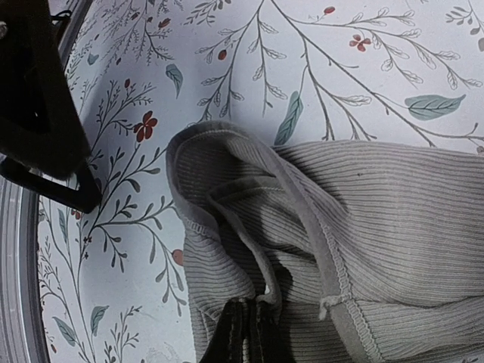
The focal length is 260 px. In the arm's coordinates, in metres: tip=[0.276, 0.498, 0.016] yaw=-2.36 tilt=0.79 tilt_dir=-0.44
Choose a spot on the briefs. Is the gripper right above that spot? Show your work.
Briefs: at (355, 228)
Going straight down, the gripper lands at: (246, 311)
Gap right in the picture ~ 0.044 m
Gap up in the picture ~ 0.030 m
Picture right, in the arm's axes = (cos(yaw), sin(yaw)) = (cos(-2.36), sin(-2.36)) = (-0.710, -0.704)
Picture up, in the arm's axes = (-sin(yaw), cos(yaw)) = (0.704, -0.710)
Move = gap right * picture right + gap up * picture up = 0.044 * (-0.710, -0.704) + 0.030 * (0.704, -0.710) = (-0.010, -0.052) m
New position = tip + move = (0.276, 0.498) + (-0.010, -0.052) = (0.266, 0.446) m
Length of the move = sqrt((-0.010)**2 + (-0.052)**2) = 0.053 m
Lined up (within 0.02 m)? 0.053 >= 0.02, so no
